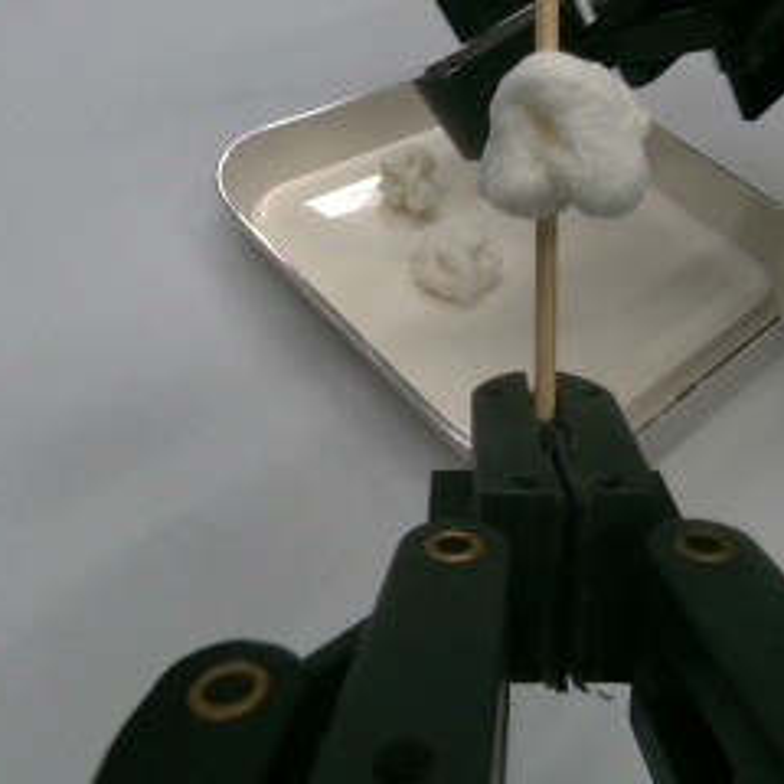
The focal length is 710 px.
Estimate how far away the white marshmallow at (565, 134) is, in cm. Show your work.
True size ≈ 1.8 cm
Edges: (561, 209), (570, 56)
Size in pixels = √((570 - 561)² + (209 - 56)²) = 153 px
Distance from the camera = focal length · true size / size in pixels = 710 · 1.8 / 153 = 8.4 cm
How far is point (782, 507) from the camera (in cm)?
18.3
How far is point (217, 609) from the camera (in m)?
0.147
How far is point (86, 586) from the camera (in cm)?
14.6
